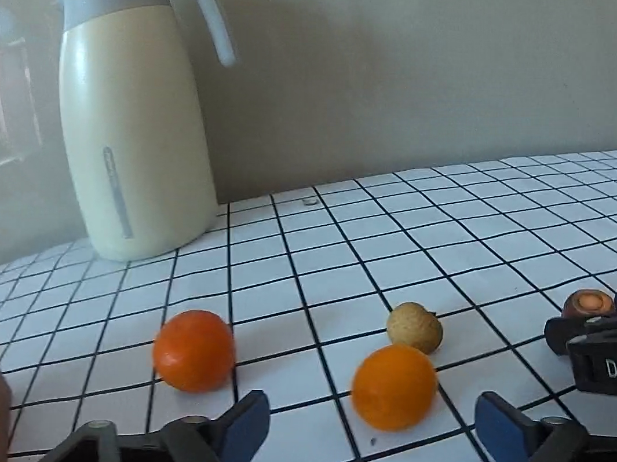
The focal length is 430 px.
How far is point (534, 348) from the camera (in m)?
0.22
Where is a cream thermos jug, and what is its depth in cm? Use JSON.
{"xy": [130, 105], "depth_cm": 28.3}
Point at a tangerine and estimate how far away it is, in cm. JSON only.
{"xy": [394, 387], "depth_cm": 16.7}
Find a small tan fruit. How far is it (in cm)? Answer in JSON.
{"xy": [416, 327], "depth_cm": 21.1}
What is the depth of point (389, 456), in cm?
17.1
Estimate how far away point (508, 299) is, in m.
0.26
